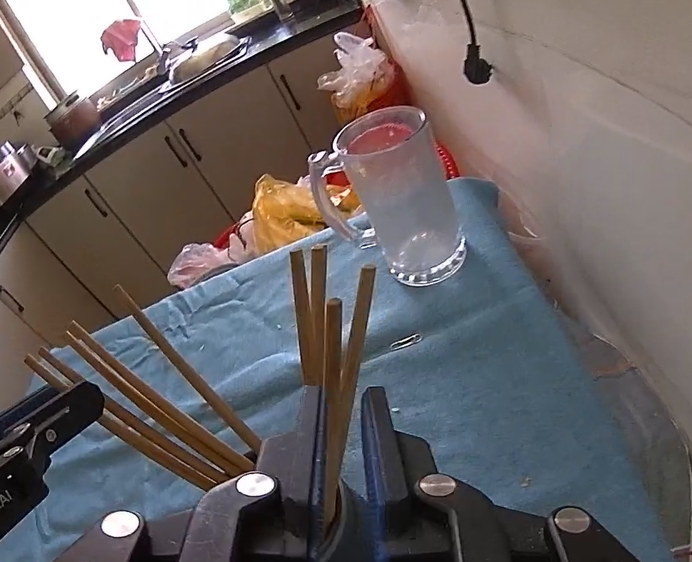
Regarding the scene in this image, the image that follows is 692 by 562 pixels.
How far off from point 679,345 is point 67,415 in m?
0.46

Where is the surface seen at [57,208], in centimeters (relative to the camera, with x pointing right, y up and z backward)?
(-106.8, 27.4, -135.8)

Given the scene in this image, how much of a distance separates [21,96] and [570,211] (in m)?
2.18

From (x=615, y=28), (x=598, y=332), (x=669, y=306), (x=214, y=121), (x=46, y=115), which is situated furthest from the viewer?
(x=46, y=115)

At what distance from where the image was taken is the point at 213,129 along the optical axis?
131.4 cm

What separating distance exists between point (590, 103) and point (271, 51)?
1.10 metres

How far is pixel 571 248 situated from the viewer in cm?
52.4

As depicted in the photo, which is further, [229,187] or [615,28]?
[229,187]

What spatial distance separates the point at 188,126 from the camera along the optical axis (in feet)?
4.23

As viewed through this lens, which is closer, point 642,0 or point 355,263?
point 642,0

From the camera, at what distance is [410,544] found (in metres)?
0.07

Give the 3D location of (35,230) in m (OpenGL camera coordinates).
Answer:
(-1.206, 0.201, -1.389)

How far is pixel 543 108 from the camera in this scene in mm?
424

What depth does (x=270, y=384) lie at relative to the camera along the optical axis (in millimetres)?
394

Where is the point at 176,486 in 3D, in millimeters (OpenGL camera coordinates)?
(-157, -191, -353)

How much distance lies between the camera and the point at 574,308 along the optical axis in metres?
0.59

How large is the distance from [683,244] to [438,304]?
225mm

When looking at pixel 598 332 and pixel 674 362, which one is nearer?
pixel 674 362

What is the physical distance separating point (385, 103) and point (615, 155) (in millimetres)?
881

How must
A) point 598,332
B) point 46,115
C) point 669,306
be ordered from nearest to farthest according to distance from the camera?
point 669,306 → point 598,332 → point 46,115

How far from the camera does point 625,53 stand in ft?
0.79

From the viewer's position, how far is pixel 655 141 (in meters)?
0.26
